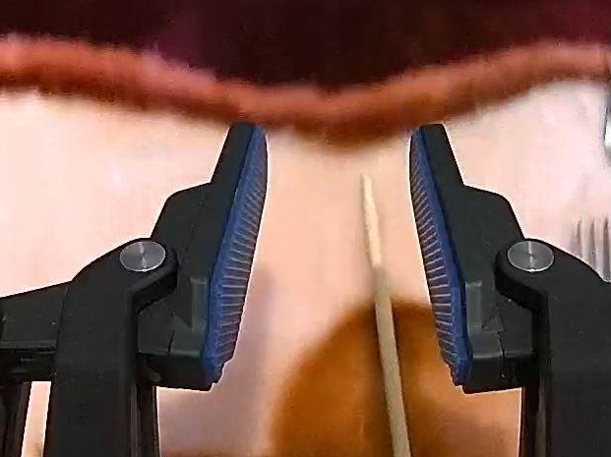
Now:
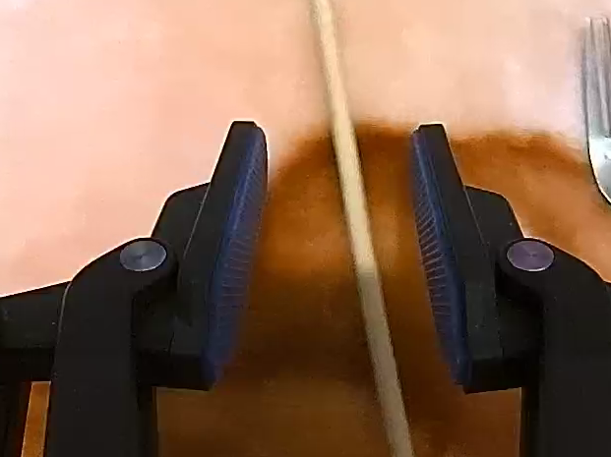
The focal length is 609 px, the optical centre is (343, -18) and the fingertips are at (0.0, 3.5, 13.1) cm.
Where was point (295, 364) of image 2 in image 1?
out of view
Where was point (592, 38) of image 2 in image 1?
[580, 235]
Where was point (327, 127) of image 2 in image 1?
[370, 301]
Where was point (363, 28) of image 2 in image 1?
[400, 228]
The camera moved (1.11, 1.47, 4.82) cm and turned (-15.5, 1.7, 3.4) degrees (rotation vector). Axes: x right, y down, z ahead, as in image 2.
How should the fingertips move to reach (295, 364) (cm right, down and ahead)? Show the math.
Match in image 1: out of view, so can't triangulate
Estimated depth ≈ 11.7 cm
Right of the camera ≈ -1.1 cm
Down from the camera ≈ 8.6 cm
From the fingertips = (right, down, depth) - fingertips = (-1.1, 8.6, 11.7) - (0.0, 3.5, 13.1) = (-1.1, 5.1, -1.4) cm
Is that point where the fingertips would close? no
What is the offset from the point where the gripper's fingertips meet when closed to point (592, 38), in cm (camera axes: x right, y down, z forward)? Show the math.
Match in image 1: (580, 235)
Lens distortion: too large to triangulate
Estimated depth ≈ 16.0 cm
Right of the camera ≈ 7.0 cm
Down from the camera ≈ 1.6 cm
From the fingertips = (right, down, depth) - fingertips = (7.0, 1.6, 16.0) - (0.0, 3.5, 13.1) = (7.0, -1.9, 2.9) cm
Is that point where the fingertips would close? no
